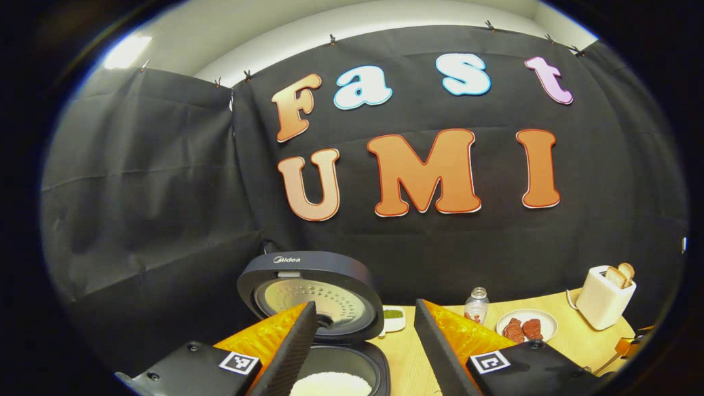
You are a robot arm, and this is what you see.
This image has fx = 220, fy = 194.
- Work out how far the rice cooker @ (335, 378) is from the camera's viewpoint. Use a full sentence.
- The image puts the rice cooker @ (335, 378) at a depth of 12.0 inches.
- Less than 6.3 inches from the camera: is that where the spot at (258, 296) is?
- no
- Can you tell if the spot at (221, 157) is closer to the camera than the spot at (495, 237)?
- no
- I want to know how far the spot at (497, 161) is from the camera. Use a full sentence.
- The camera is separated from the spot at (497, 161) by 22.6 inches.
